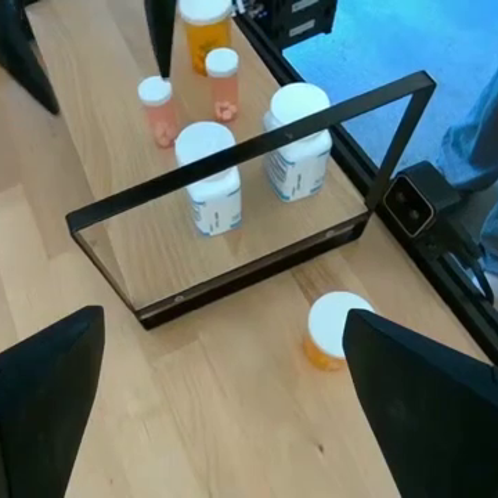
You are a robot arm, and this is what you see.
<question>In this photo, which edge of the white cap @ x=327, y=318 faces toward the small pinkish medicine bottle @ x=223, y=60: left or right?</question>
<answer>left</answer>
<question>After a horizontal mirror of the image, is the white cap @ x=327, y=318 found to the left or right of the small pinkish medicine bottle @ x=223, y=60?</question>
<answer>left</answer>
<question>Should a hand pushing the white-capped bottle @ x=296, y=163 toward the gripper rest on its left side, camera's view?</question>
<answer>no</answer>
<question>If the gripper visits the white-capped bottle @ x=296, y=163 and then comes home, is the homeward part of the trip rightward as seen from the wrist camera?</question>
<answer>no</answer>
